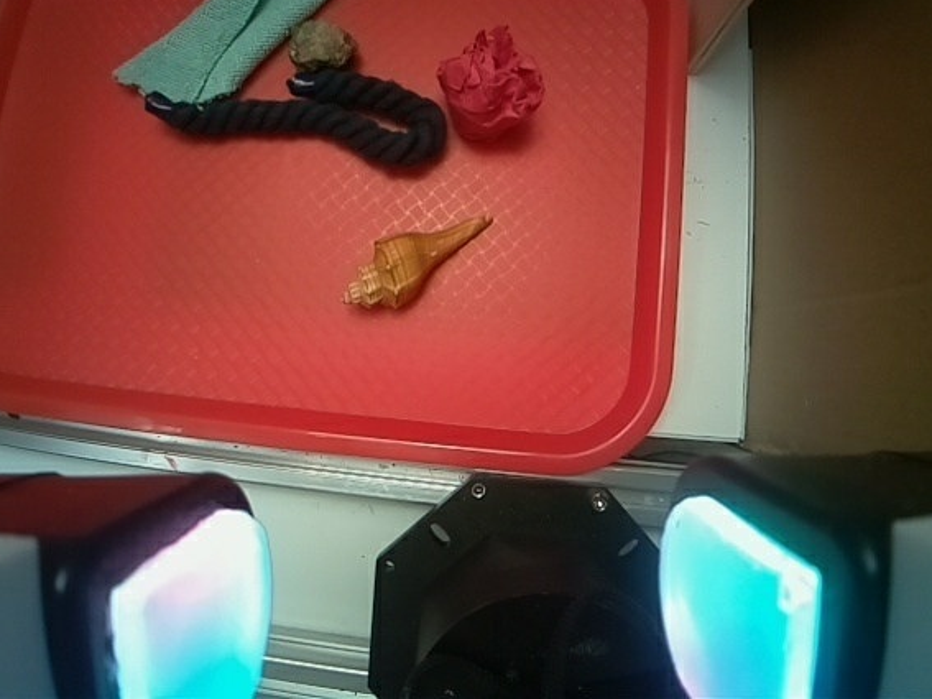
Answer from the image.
Report the depth value at the small brown rock at x=322, y=43. Use centimetres.
Answer:
approx. 28.3 centimeters
How much jaw opening does the small brown rock at x=322, y=43 require? Use centimetres.
Answer:
approx. 3.3 centimeters
distance camera the teal cloth at x=253, y=9
Use centimetres.
Answer:
approx. 30.4 centimeters
The orange seashell at x=413, y=260 is how far from the camera? Use centimetres.
Answer:
approx. 27.3 centimeters
Please work out how wide the crumpled pink paper at x=489, y=81 is. Use centimetres.
Answer:
approx. 4.5 centimeters
